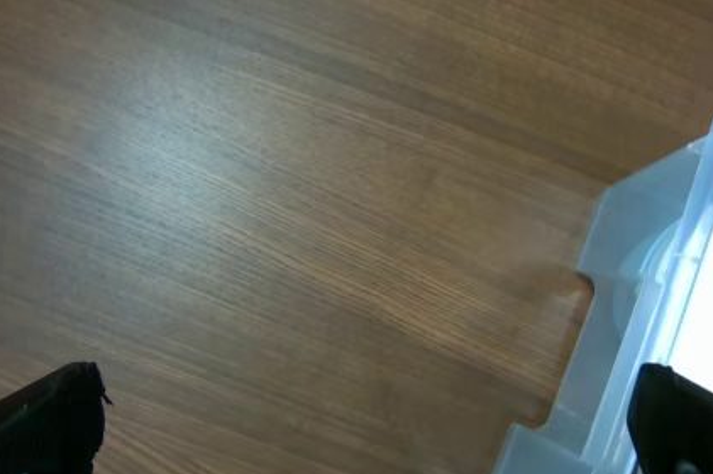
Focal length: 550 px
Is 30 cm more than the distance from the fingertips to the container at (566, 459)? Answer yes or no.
yes
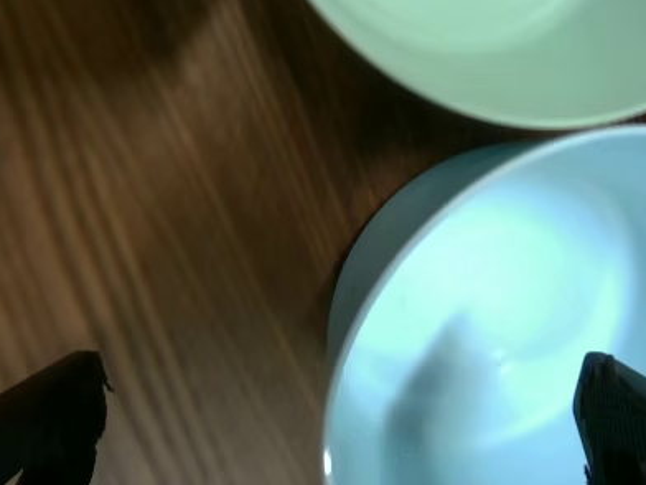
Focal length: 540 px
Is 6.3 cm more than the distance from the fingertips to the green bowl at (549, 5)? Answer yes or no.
no
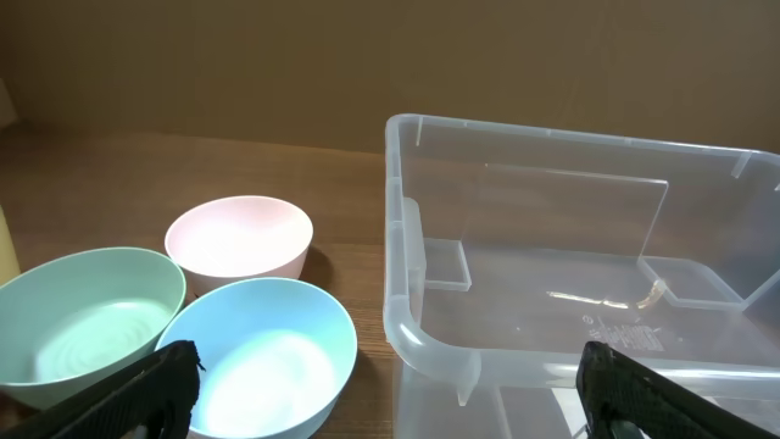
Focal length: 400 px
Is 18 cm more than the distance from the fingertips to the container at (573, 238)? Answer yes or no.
no
